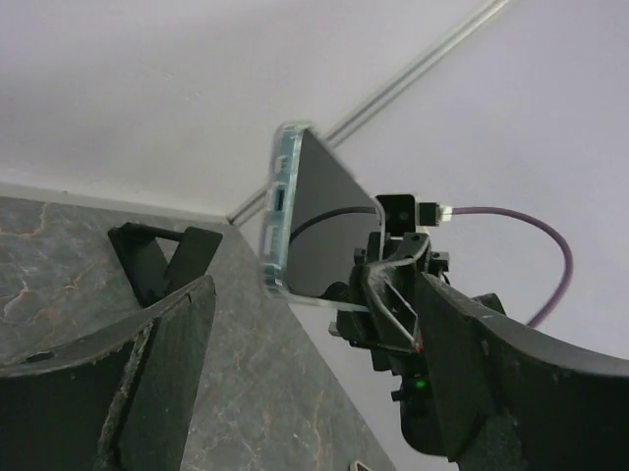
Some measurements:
### How far is the slab near (x=310, y=211) from where the picture was taken (cm)? Format: JSON
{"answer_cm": 16.7}

### What distance separates the point at (x=306, y=355) from the slab near (x=310, y=211) (cm)? Format: JSON
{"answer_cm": 57.7}

### How much is the distance from the point at (x=90, y=102) to the point at (x=416, y=227) (cm)? Format: JSON
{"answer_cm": 35.5}

### Could you estimate how far the point at (x=220, y=248) is from the camera (cm)? Format: JSON
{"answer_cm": 68.9}

### the depth at the point at (x=306, y=355) (cm)? Format: JSON
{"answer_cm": 69.7}

